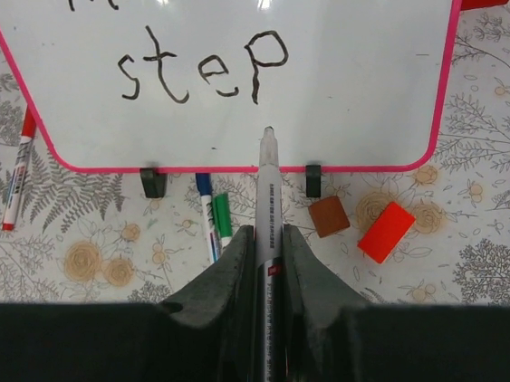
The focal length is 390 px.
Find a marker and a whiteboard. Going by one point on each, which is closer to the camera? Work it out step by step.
Marker: pixel (25, 157), depth: about 41.2 cm
Whiteboard: pixel (169, 56), depth: about 30.3 cm
Compare the depths: 30.3 < 41.2
Answer: whiteboard
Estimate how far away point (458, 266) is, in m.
0.34
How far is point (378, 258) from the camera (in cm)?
33.7
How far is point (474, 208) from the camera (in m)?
0.34
